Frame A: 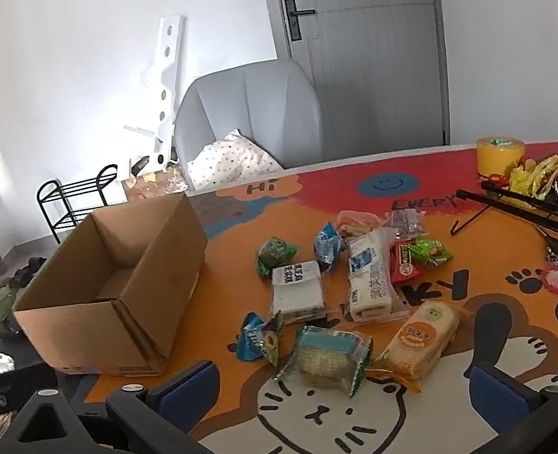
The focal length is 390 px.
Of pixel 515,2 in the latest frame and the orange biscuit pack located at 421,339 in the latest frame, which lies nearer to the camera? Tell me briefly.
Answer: Looks like the orange biscuit pack located at 421,339 in the latest frame.
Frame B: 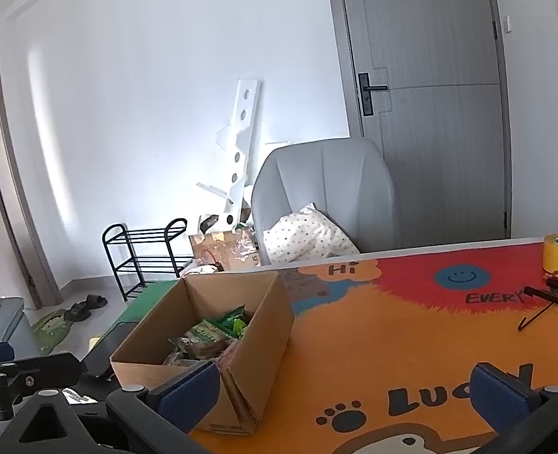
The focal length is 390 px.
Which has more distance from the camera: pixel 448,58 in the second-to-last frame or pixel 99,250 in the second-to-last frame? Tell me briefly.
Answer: Pixel 448,58 in the second-to-last frame, it's more distant.
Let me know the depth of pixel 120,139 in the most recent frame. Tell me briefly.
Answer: Approximately 2.458 meters.
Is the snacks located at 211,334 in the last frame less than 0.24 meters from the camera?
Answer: No
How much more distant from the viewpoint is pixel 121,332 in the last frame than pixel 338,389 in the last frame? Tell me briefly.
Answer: Pixel 121,332 in the last frame sits 0.222 meters further back.
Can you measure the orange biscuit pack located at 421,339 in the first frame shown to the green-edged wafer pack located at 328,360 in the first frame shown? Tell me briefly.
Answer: approx 0.080 meters
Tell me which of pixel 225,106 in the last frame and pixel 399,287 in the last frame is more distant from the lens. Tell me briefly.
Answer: The farther one is pixel 225,106 in the last frame.
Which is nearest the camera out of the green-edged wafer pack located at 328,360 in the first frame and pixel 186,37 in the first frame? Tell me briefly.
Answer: The green-edged wafer pack located at 328,360 in the first frame is in front.
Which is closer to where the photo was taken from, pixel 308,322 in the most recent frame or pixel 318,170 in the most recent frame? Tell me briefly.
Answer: Pixel 308,322 in the most recent frame is nearer the lens.
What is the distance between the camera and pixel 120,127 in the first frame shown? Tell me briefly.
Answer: The depth is 2.206 meters.
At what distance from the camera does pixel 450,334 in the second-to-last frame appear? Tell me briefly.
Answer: I'd say 0.309 meters.
